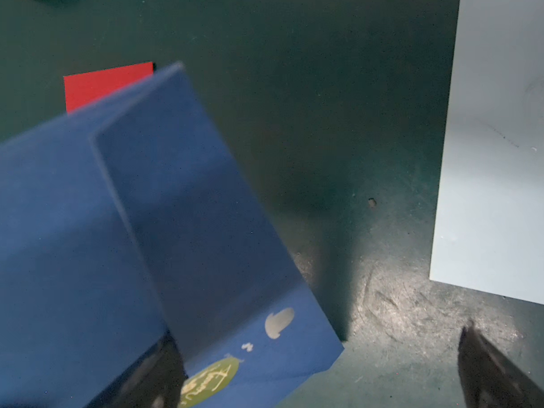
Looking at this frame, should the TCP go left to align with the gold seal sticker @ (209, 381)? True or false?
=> True
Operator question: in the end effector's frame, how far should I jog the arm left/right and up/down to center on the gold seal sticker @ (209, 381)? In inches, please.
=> Left: 1.7 in / down: 1.3 in
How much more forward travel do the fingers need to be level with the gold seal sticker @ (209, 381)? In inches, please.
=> 0.5 in
